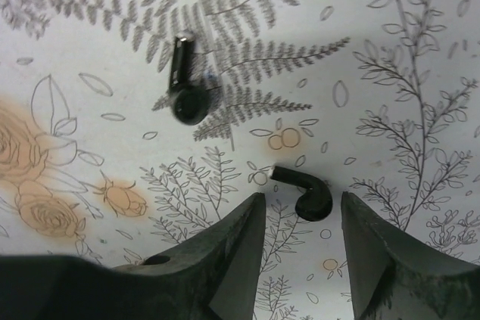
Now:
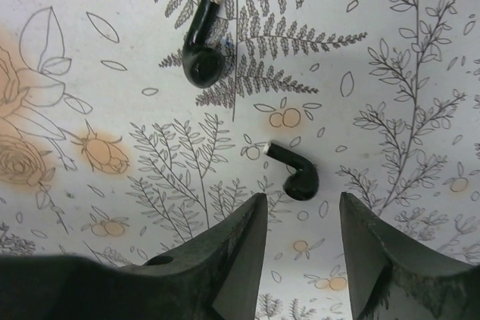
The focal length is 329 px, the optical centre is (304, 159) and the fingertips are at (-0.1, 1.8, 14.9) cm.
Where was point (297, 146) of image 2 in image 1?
[302, 165]
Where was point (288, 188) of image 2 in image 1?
[301, 208]
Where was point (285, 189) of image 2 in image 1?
[297, 209]
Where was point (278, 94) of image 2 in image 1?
[272, 117]
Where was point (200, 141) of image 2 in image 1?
[206, 174]
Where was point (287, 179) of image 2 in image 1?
[298, 199]
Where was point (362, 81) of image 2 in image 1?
[355, 87]
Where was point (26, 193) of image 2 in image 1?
[67, 243]
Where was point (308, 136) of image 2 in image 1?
[312, 153]
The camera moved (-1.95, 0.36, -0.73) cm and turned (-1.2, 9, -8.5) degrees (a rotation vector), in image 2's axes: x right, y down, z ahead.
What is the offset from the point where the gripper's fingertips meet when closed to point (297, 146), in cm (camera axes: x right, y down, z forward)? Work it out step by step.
In image 1: (302, 165)
Lens distortion: small
With the camera's turn undone = (302, 165) rotated by (1.2, -9, 8.5) degrees = (250, 154)
Disparity in x = 250 - 297 = -47 px
Pixels from centre = 250 - 304 = -54 px
Depth = (focal length · move right - pixels from centre · move ahead) / disparity = (329 · (-1.95) - (-54) · (-0.73)) / (-47) = (-641.55 - 39.42) / (-47) = -680.97 / (-47) = 14.5 cm
Right of the camera = (x - centre x) · depth / focal length = (297 - 304) · 14.5 / 329 = -0.3 cm
Down from the camera = (y - centre y) · depth / focal length = (146 - 159) · 14.5 / 329 = -0.6 cm
Offset = (right, down, depth) - fingertips = (-0.3, -0.6, 14.5) - (-0.1, 1.8, 14.9) = (-0.2, -2.4, -0.4) cm
Between the fingers? no
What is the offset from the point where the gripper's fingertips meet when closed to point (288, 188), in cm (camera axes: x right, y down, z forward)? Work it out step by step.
In image 1: (301, 208)
Lens distortion: small
With the camera's turn undone = (301, 208) rotated by (1.2, -9, 8.5) degrees = (242, 197)
Disparity in x = 242 - 288 = -46 px
Pixels from centre = 242 - 304 = -62 px
Depth = (focal length · move right - pixels from centre · move ahead) / disparity = (329 · (-1.95) - (-62) · (-0.73)) / (-46) = (-641.55 - 45.26) / (-46) = -686.81 / (-46) = 14.9 cm
Right of the camera = (x - centre x) · depth / focal length = (288 - 304) · 14.9 / 329 = -0.7 cm
Down from the camera = (y - centre y) · depth / focal length = (188 - 159) · 14.9 / 329 = 1.3 cm
Offset = (right, down, depth) - fingertips = (-0.7, 1.3, 14.9) - (-0.1, 1.8, 14.9) = (-0.6, -0.5, 0.0) cm
Between the fingers? yes
